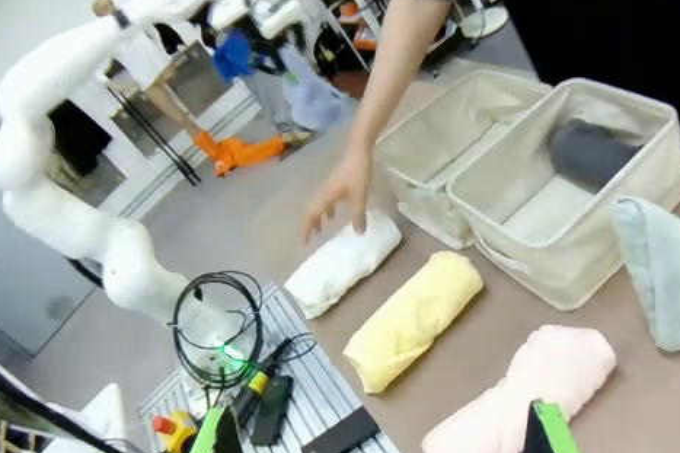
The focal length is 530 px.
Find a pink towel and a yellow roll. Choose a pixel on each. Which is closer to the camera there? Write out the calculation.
Pink towel: pixel (564, 364), depth ~ 54.6 cm
Yellow roll: pixel (424, 306), depth ~ 71.3 cm
Compare the depths: 54.6 < 71.3
Answer: pink towel
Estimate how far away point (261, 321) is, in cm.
117.2
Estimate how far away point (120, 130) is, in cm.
389.2
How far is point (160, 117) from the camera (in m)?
4.045
